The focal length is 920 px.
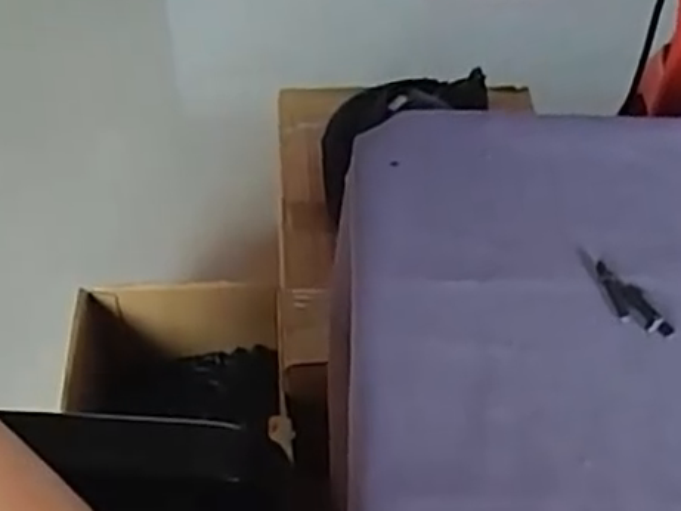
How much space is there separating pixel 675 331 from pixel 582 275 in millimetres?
53

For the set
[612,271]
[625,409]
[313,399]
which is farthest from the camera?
[313,399]

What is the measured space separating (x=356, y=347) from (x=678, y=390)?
0.152 meters

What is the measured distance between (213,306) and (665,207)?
538 mm

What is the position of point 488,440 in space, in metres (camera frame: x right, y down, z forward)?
(0.066, 0.083, 0.411)

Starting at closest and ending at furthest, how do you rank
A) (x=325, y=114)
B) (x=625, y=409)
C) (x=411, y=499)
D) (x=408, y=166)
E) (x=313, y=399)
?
(x=411, y=499)
(x=625, y=409)
(x=408, y=166)
(x=313, y=399)
(x=325, y=114)

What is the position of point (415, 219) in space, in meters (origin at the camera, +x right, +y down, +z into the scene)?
(0.041, -0.020, 0.503)

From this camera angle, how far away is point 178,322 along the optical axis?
3.140ft

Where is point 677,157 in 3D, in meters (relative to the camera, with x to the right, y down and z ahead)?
(0.194, -0.057, 0.538)

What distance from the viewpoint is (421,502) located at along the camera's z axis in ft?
1.270

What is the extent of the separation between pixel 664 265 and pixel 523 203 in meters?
0.079

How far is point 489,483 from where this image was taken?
397 mm

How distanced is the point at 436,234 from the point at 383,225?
0.030m

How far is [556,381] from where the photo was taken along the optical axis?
0.435m

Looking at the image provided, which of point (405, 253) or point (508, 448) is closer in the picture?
point (508, 448)

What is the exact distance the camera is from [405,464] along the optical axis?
0.396 m

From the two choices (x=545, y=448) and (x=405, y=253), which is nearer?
(x=545, y=448)

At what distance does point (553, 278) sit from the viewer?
47.6 centimetres

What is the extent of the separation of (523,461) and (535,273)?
4.35 inches

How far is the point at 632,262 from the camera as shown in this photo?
1.601 ft

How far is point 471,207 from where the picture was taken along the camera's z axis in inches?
19.84

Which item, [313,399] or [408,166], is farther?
[313,399]

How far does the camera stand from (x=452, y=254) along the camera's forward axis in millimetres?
483
